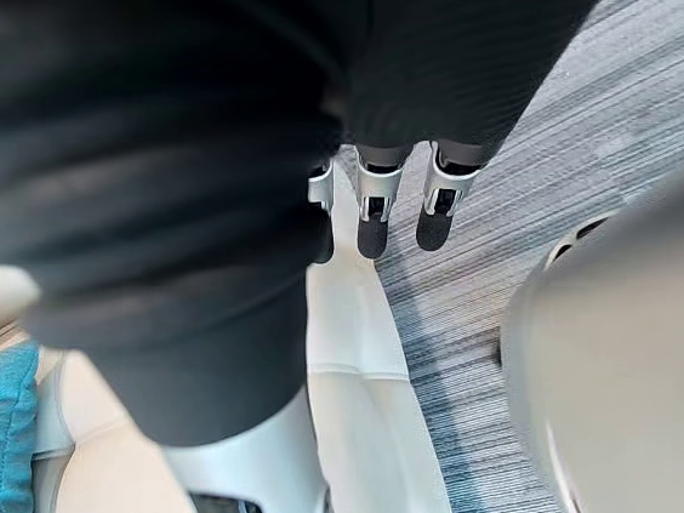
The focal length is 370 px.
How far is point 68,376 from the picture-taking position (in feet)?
1.382

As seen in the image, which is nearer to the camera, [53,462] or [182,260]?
[182,260]

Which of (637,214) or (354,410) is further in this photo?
(354,410)

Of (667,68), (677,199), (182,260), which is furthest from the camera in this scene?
(667,68)

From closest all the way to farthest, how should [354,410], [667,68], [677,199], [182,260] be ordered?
[182,260]
[677,199]
[354,410]
[667,68]

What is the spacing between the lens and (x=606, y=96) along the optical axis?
597mm

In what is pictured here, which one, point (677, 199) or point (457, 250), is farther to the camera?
point (457, 250)

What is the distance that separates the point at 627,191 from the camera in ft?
1.801

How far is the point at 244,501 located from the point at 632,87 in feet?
2.498

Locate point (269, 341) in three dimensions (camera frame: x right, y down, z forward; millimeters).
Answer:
(-12, 14, 61)

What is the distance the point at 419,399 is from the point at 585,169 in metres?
0.458

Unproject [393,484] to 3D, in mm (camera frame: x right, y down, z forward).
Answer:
(55, 242, 374)

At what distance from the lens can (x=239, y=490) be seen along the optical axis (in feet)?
0.206

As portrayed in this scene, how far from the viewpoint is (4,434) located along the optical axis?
1.220 feet

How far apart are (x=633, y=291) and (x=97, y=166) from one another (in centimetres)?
12.8

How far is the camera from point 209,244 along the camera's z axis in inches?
2.04

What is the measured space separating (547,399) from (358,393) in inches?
11.66

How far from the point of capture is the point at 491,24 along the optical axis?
62 millimetres

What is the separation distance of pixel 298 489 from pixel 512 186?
2.151 feet

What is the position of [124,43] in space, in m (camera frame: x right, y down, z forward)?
(-0.022, -0.022, 0.040)

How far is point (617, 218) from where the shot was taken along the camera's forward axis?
0.115 meters

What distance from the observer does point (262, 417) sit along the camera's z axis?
0.204ft

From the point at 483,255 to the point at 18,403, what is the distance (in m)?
0.656
